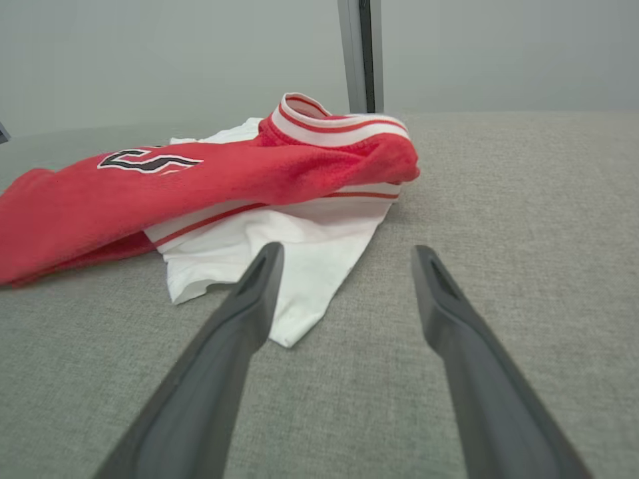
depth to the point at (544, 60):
512mm
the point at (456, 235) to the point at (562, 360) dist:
82mm
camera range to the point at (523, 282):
153mm
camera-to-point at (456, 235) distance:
184mm
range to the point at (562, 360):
125mm
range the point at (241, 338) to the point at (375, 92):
650mm
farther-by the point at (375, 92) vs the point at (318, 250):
455mm
